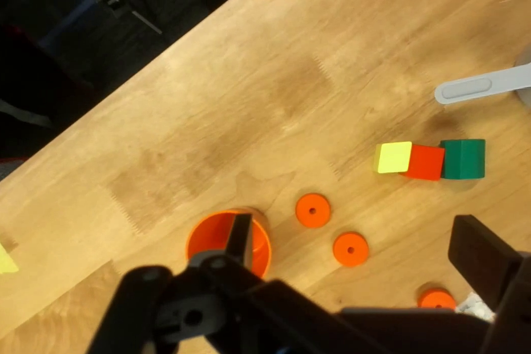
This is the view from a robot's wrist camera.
Does dragging the green block at pixel x=463, y=166 leftward take it away from the middle of the image?
no
A point further along the ray from the orange cup at pixel x=209, y=233 past the yellow block at pixel x=392, y=153 lies on which side of the yellow block at pixel x=392, y=153, left or right?
right
A person facing the same way as the camera: which side of the orange cup at pixel x=209, y=233 is the yellow block at pixel x=392, y=153 on for them, left or right?
right
